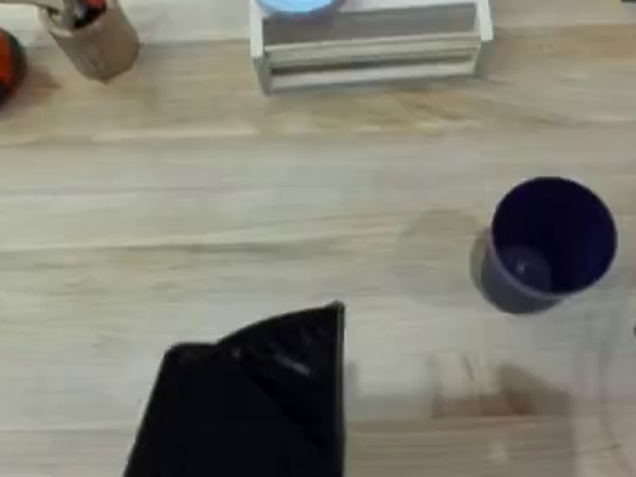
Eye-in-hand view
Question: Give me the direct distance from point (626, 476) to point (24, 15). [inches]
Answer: Approximately 24.2 in.

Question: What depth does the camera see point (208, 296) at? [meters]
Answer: Approximately 0.505 m.

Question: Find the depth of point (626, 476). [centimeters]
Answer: Approximately 44.1 cm.

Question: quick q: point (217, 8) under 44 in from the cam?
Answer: Yes.

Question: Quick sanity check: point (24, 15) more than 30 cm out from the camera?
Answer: Yes.

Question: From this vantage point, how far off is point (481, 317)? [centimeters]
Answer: Approximately 48.4 cm.

